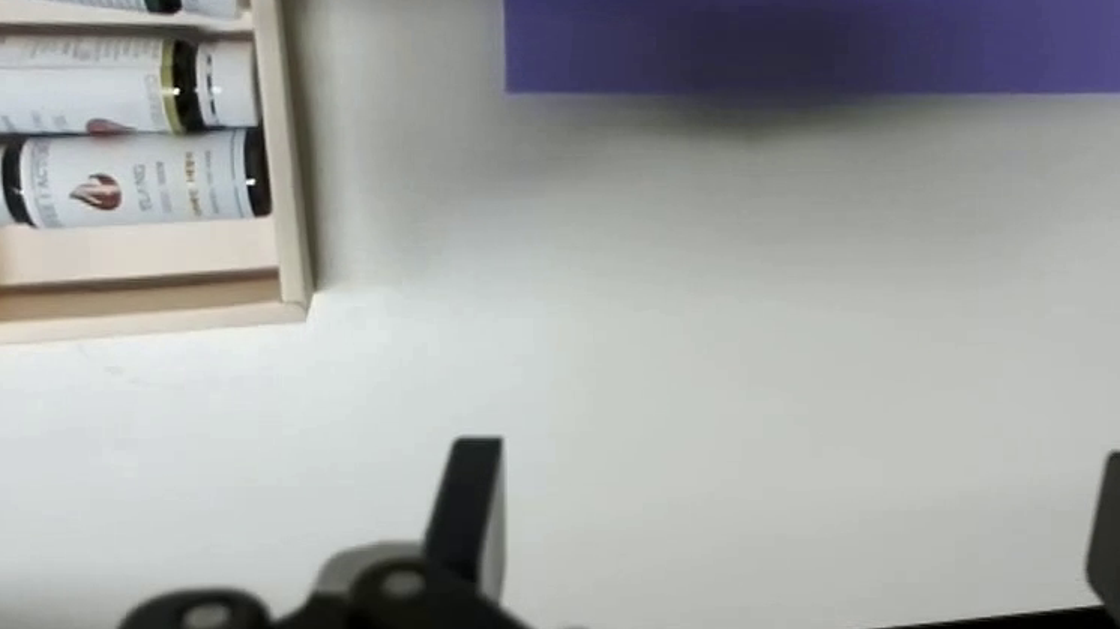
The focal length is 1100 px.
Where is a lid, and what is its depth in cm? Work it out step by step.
Location: (224, 59)
Edges: (222, 41), (229, 127)
Span in the image = √((229 − 222)² + (127 − 41)²) = 86 px
Physical span ≈ 2.1 cm
Depth = focal length × physical span / span in the image = 1100 × 2.1 / 86 = 26.9 cm
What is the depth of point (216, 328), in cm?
30.2
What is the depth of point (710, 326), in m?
0.349
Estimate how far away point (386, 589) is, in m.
0.114
